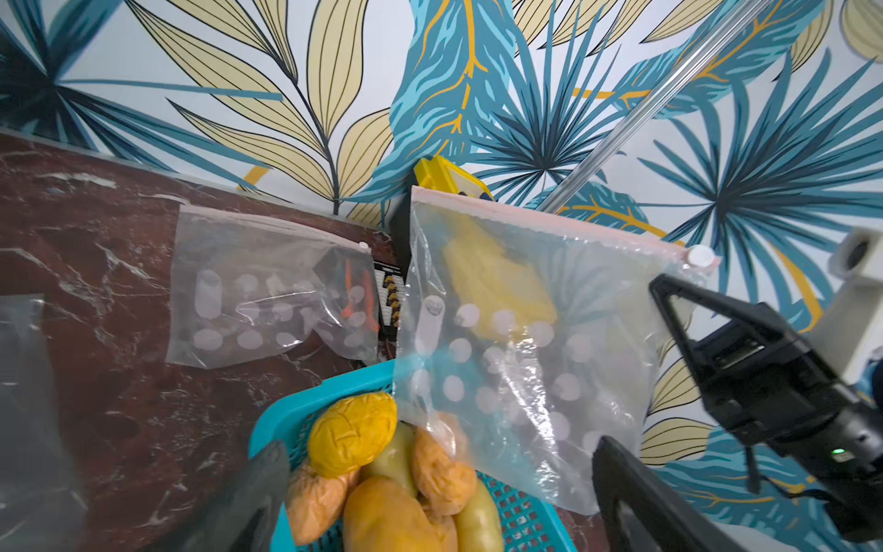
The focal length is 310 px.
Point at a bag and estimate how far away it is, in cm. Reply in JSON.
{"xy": [531, 328], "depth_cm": 27.9}
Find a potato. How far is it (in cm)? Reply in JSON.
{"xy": [446, 480], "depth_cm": 28.4}
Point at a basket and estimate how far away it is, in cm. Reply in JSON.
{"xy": [535, 531], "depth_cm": 33.3}
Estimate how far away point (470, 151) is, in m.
0.643
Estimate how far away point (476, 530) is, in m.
0.313
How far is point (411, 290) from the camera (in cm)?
30.6
